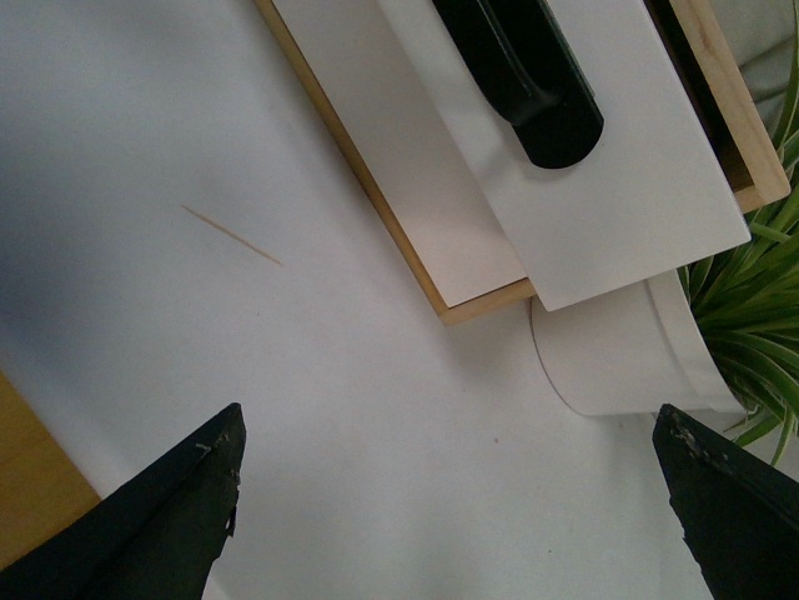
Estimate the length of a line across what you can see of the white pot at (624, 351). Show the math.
Actual size ≈ 13.0 cm
Edges: (547, 373), (703, 342)
Size in the image = sqrt((703 - 547)^2 + (373 - 342)^2) = 159 px
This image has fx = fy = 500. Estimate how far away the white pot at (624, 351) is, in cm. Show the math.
Depth = focal length * actual size / size in the image = 500 * 13.0 / 159 = 40.9 cm
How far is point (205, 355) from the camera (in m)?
0.22
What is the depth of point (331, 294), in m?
0.29
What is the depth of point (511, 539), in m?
0.33
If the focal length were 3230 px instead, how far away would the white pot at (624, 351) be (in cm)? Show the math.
Depth = focal length * actual size / size in the image = 3230 * 13.0 / 159 = 264.1 cm
